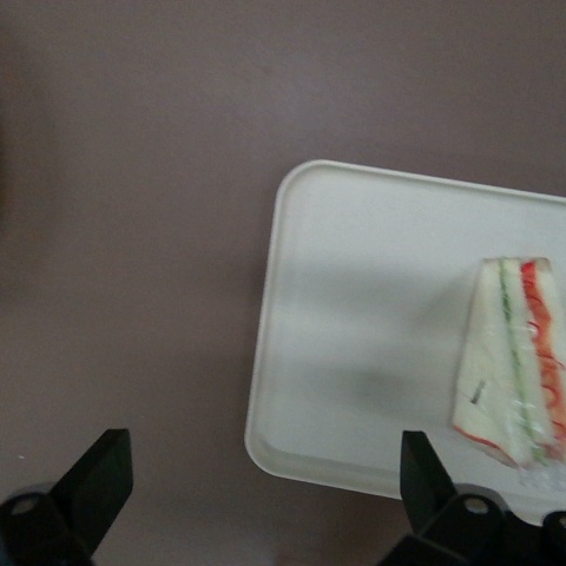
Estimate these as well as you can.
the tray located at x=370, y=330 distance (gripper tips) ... 22 centimeters
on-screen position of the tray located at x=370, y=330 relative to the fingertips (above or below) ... above
